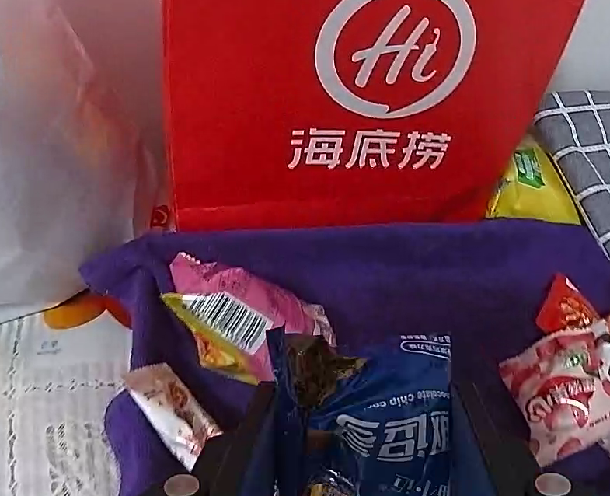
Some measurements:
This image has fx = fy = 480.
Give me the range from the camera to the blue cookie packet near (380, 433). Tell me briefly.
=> The camera is separated from the blue cookie packet near (380, 433) by 0.098 m.
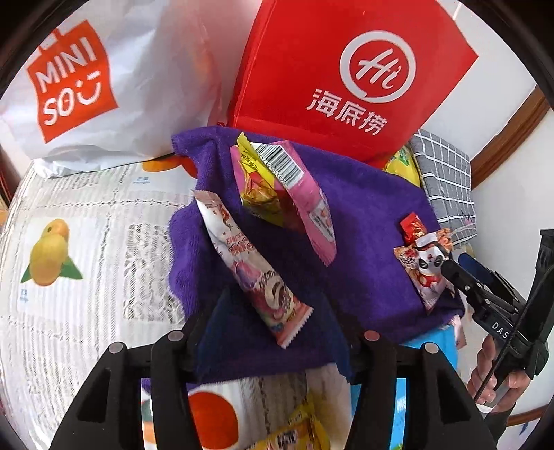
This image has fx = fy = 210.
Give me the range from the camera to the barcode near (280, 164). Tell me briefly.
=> The camera is separated from the barcode near (280, 164) by 0.129 m.
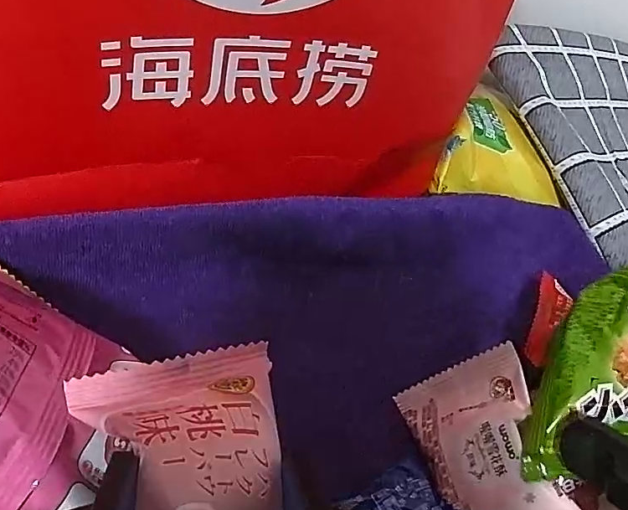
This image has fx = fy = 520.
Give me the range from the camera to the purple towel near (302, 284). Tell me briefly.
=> The camera is separated from the purple towel near (302, 284) by 0.218 m.
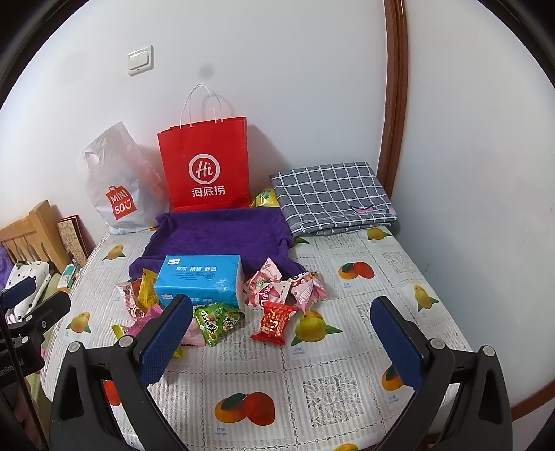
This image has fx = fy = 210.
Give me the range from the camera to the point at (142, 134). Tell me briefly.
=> The camera is separated from the point at (142, 134) by 0.515 m.
